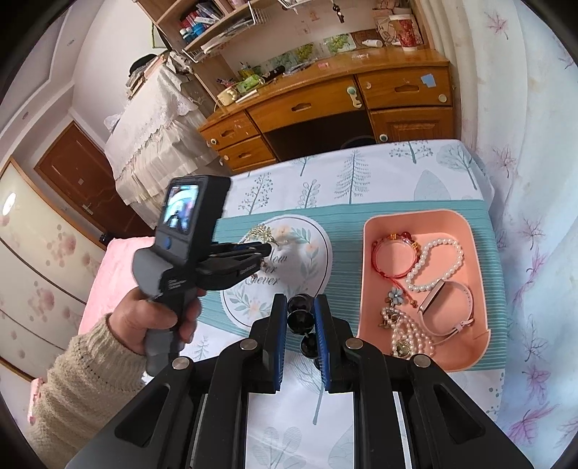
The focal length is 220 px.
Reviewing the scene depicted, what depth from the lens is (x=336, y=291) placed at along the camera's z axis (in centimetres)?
27.9

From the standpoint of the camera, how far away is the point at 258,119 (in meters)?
0.87

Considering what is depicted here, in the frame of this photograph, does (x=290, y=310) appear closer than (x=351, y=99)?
Yes

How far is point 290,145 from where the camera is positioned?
0.97 m

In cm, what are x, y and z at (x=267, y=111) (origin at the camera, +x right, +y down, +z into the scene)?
(-13.5, -59.5, 82.4)

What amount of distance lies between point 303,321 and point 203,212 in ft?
0.40

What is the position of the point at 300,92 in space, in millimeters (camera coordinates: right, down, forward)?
(10, -607, 703)

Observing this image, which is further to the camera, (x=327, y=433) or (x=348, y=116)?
(x=348, y=116)

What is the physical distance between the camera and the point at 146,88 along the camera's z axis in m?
0.84

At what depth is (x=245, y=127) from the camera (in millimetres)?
925

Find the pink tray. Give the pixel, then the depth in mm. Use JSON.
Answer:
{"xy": [481, 289], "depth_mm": 158}

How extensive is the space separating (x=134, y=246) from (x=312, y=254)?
1230 mm

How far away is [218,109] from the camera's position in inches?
40.22

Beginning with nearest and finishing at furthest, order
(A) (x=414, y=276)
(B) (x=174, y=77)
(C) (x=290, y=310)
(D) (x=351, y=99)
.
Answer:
(C) (x=290, y=310)
(A) (x=414, y=276)
(D) (x=351, y=99)
(B) (x=174, y=77)

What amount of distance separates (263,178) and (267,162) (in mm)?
677

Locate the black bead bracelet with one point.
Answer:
(300, 318)

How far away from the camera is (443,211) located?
0.716 ft

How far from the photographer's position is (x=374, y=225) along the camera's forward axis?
0.863 ft

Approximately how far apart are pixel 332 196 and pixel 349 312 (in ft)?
0.66
